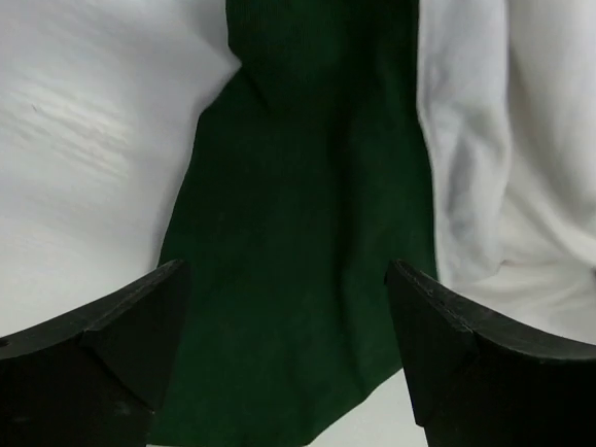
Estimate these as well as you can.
pixel <22, 385> depth (cm) = 6.2
greater camera distance (pixel <274, 240>, pixel <377, 376>) = pixel <377, 376>
pixel <123, 5> depth value (cm) = 16.0
depth offset pixel <308, 380> relative to pixel <84, 296> (cm) = 5.8
